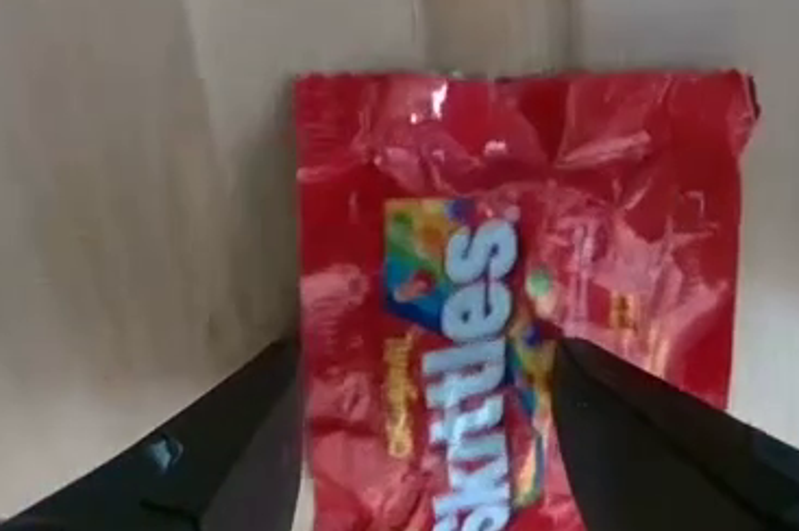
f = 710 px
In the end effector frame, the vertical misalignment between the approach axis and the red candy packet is 0.3 inches up.
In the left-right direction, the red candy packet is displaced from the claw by 0.4 inches to the right.
